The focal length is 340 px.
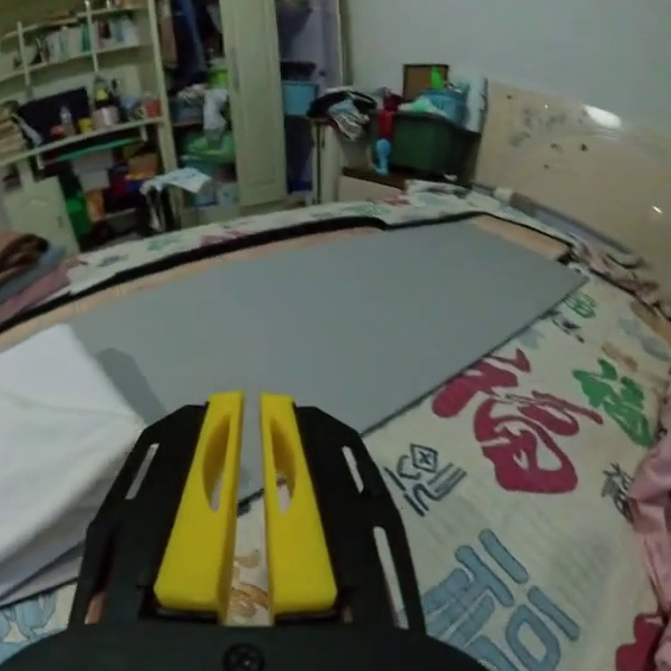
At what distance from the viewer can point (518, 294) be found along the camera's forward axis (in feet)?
2.918

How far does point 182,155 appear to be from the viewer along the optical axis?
299.6cm

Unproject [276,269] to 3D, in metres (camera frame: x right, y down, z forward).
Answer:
(-0.140, -0.166, 0.836)

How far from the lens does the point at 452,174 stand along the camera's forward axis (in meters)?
2.471

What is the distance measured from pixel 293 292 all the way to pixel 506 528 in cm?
58.3

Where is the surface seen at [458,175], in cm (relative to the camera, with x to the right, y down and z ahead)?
(98.7, -123.4, 248.9)

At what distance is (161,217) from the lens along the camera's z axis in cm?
279.7

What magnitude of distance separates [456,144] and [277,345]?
8.223 feet

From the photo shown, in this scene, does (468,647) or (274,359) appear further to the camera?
(274,359)

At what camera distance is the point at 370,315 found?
676 millimetres

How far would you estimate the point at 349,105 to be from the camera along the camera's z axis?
8.454 ft

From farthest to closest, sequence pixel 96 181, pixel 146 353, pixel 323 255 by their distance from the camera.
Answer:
1. pixel 96 181
2. pixel 323 255
3. pixel 146 353

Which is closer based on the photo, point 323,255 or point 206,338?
point 206,338

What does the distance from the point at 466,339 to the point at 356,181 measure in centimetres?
219.8

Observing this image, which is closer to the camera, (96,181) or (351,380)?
(351,380)

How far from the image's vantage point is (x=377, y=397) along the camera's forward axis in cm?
48.0

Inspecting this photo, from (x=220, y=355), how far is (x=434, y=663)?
52.5 cm

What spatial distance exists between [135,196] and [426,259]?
3.178m

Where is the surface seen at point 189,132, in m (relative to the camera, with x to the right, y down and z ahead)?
(-1.287, -2.090, 2.904)

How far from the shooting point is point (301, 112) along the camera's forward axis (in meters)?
3.444

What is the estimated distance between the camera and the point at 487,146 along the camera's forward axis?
7.653ft

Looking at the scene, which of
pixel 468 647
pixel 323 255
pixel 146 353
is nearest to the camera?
pixel 468 647

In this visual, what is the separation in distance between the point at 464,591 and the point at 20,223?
3677 millimetres
